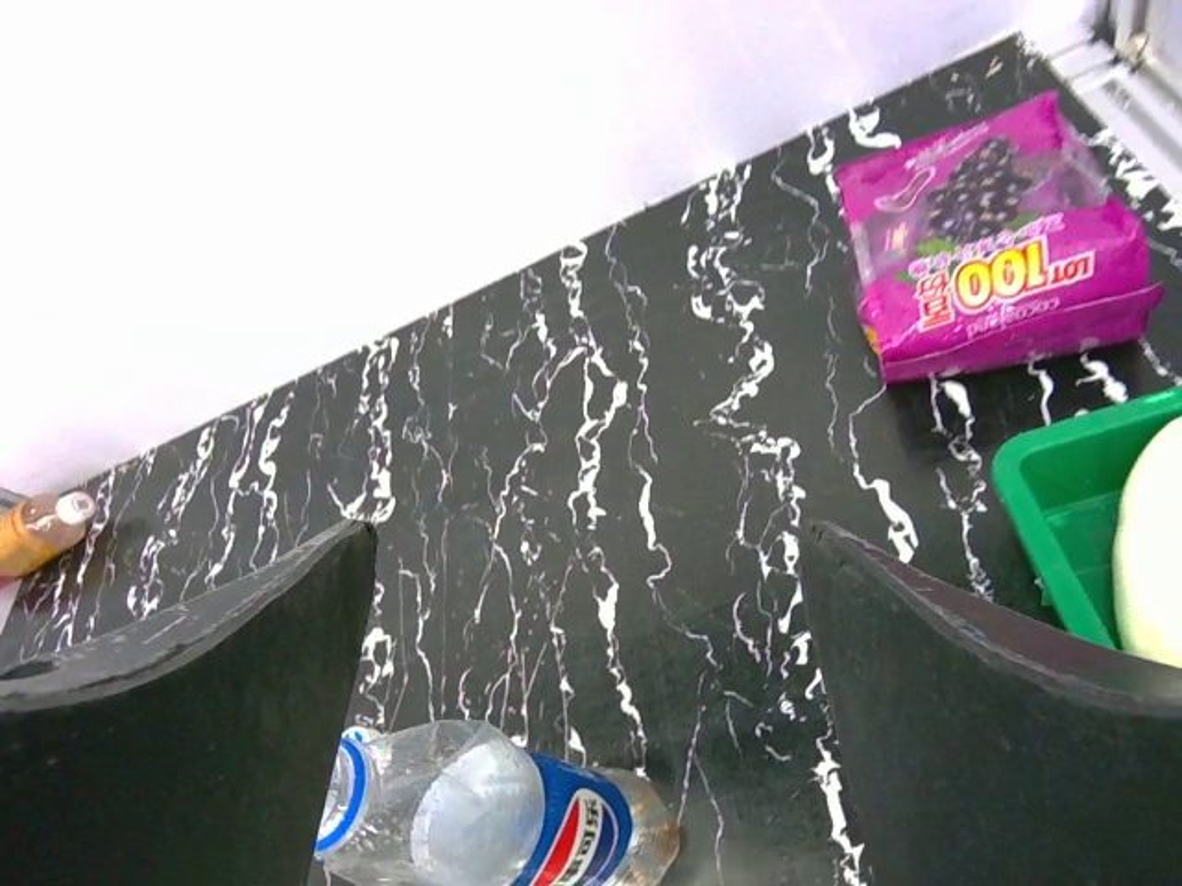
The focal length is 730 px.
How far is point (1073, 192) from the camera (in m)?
0.364
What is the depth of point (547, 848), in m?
0.265
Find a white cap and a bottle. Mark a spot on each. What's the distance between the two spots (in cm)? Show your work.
White cap: pixel (76, 508), depth ~ 75.8 cm
Bottle: pixel (43, 526), depth ~ 75.1 cm
Offset in the image plane ~ 3.6 cm
Depth offset = 75.8 - 75.1 = 0.7 cm
Total distance = sqrt(offset in the image plane**2 + depth offset**2) = sqrt(3.6**2 + 0.7**2) = 3.7 cm
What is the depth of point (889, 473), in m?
0.414
